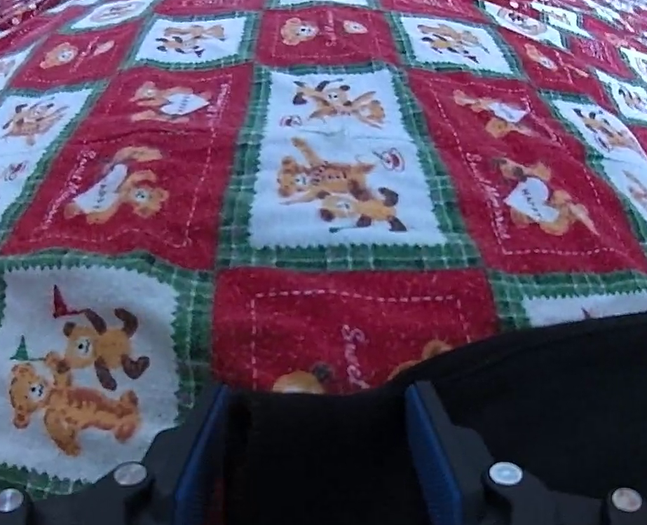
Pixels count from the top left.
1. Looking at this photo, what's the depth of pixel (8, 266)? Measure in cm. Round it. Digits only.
13
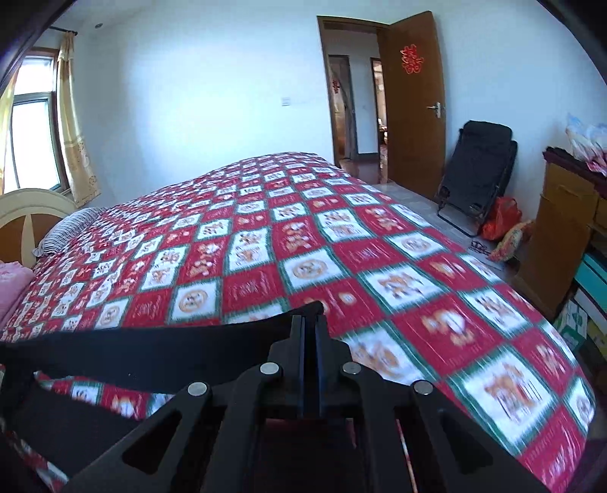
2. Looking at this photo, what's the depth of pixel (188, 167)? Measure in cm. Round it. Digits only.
200
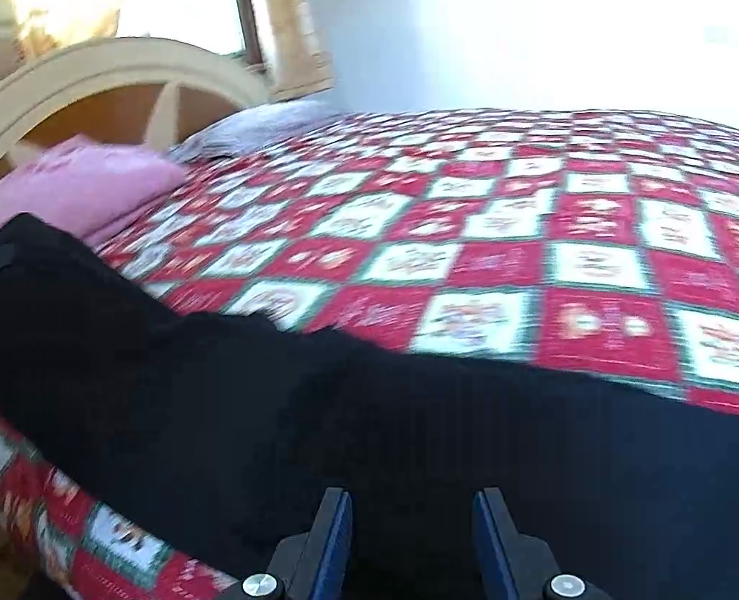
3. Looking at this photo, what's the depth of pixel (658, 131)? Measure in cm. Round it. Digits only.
91
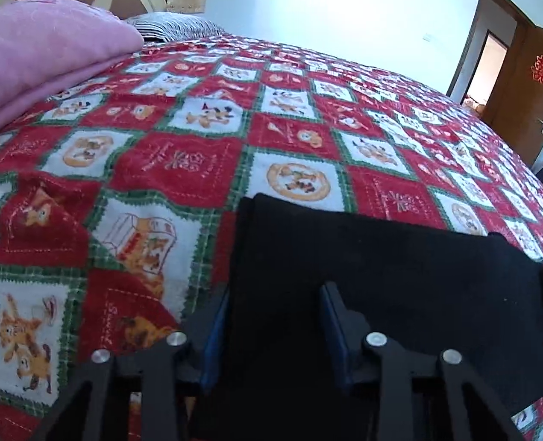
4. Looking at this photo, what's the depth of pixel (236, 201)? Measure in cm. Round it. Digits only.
18
